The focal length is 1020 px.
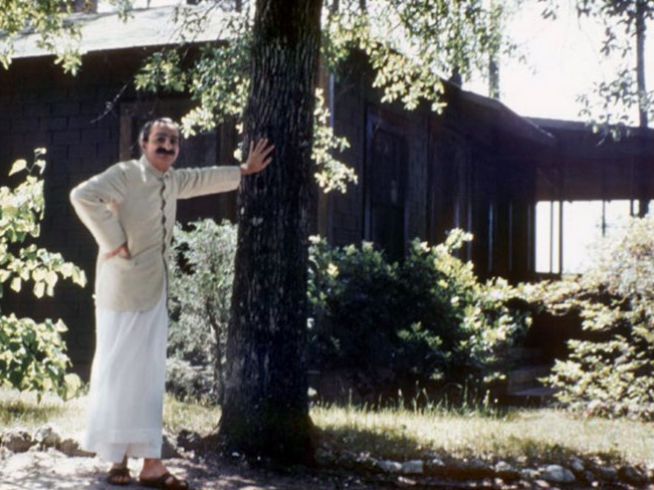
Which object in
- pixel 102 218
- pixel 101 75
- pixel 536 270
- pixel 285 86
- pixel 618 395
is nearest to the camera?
pixel 102 218

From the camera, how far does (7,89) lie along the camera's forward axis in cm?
1370

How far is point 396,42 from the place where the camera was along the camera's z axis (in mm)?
9974

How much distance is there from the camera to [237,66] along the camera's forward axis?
8776mm

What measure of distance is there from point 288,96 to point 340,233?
21.0 ft

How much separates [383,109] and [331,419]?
7.00 metres

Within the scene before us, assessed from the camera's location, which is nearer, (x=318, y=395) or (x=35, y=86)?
(x=318, y=395)

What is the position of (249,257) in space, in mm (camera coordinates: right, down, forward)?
(-508, 82, 6684)

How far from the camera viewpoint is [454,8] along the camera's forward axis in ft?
31.5

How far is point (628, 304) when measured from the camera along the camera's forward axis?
39.4 ft

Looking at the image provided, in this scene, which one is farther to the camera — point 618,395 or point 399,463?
point 618,395

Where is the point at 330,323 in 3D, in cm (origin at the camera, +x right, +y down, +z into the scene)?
(3, 81, 1047)

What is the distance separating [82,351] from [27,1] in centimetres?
490

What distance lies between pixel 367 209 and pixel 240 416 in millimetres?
7440

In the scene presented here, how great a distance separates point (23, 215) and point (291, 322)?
223 centimetres

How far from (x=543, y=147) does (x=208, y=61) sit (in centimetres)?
1086

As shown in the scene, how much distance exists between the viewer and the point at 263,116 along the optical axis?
265 inches

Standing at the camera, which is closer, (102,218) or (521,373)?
(102,218)

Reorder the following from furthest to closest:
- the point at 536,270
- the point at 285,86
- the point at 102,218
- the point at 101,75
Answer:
the point at 536,270 → the point at 101,75 → the point at 285,86 → the point at 102,218

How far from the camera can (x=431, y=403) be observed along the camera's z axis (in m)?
10.4

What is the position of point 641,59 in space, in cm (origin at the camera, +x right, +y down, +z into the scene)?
(989, -583, 3214)

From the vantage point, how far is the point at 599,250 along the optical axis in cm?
1036

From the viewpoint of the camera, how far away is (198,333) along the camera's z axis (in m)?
9.76
